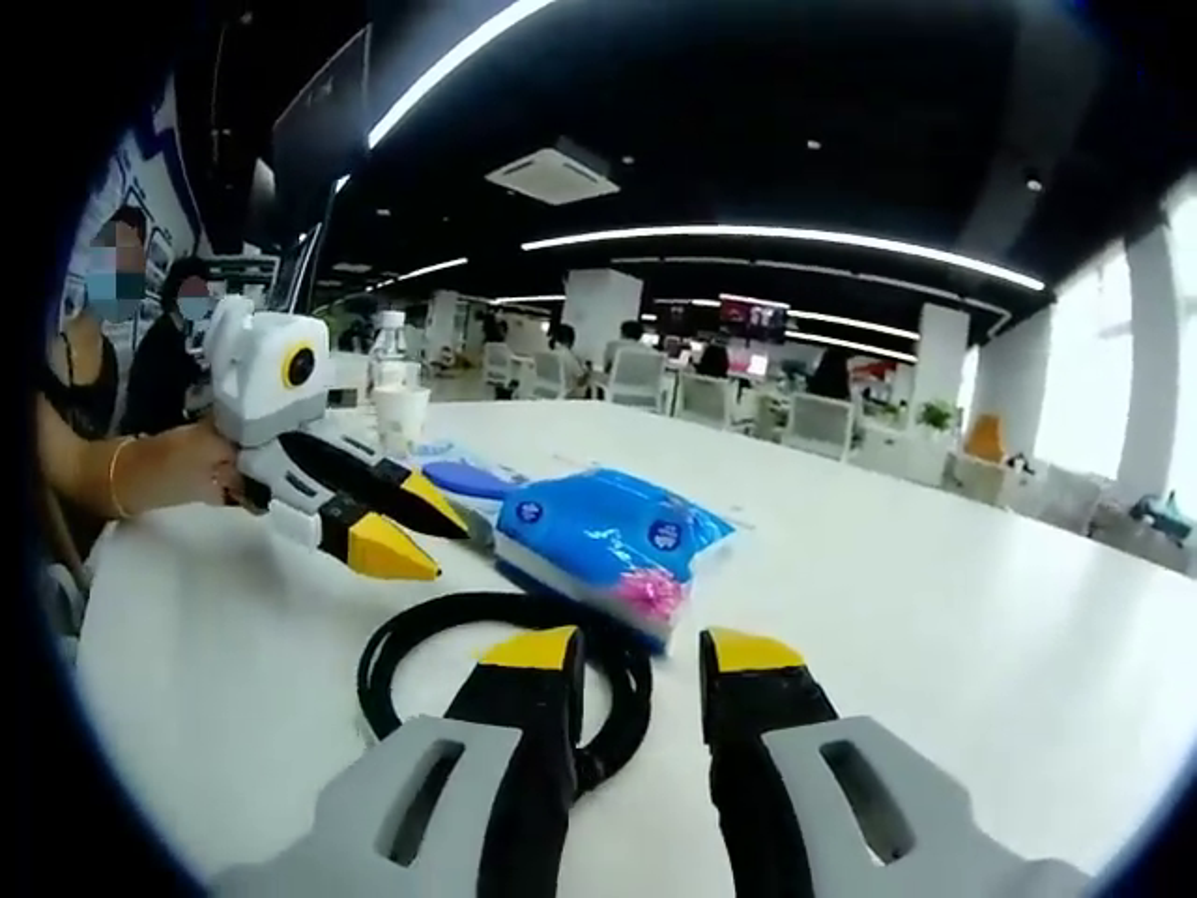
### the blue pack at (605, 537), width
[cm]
The span of the blue pack at (605, 537) from edge to edge is 8.2 centimeters.

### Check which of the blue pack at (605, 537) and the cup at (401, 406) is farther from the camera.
Between the blue pack at (605, 537) and the cup at (401, 406), the greater distance from the camera belongs to the cup.

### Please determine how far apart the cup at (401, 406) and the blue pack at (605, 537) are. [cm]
The straight-line distance between the cup at (401, 406) and the blue pack at (605, 537) is 33.5 centimeters.

